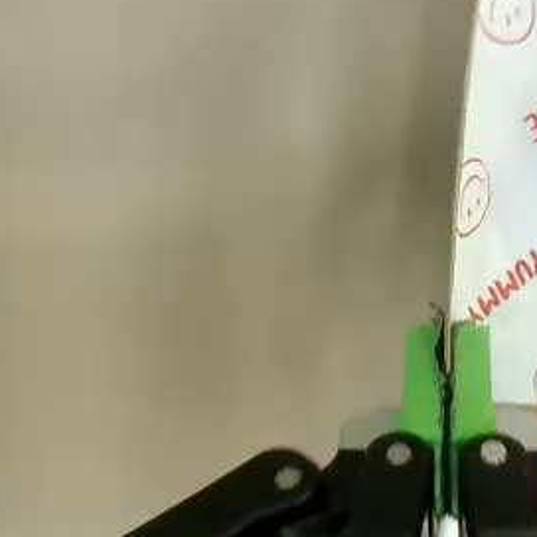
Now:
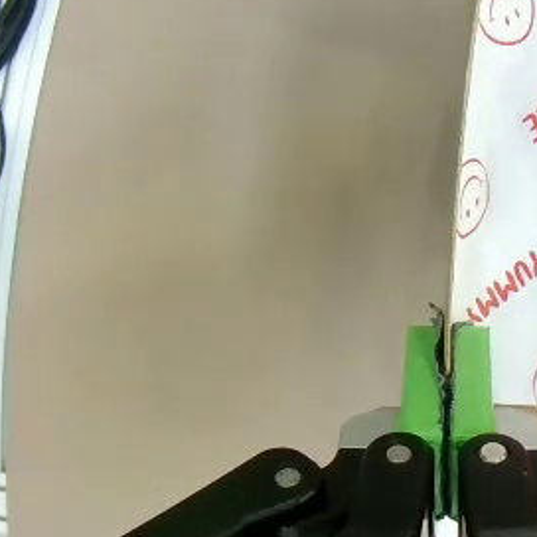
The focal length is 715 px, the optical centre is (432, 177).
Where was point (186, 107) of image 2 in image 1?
[103, 93]
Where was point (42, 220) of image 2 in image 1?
out of view
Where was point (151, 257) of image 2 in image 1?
[77, 272]
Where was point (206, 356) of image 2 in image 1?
[151, 384]
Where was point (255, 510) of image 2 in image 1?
on the gripper
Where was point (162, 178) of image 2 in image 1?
[83, 179]
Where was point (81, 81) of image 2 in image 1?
out of view
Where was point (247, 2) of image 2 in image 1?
out of view
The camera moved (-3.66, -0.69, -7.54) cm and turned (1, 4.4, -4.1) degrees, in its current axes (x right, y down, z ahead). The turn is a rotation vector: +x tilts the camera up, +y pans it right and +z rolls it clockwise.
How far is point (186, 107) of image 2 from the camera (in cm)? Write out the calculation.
In image 1: (103, 93)
Lens distortion: too large to triangulate
Estimated depth: about 35.6 cm
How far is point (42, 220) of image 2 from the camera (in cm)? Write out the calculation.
In image 1: out of view, so can't triangulate
Estimated depth: about 33.8 cm
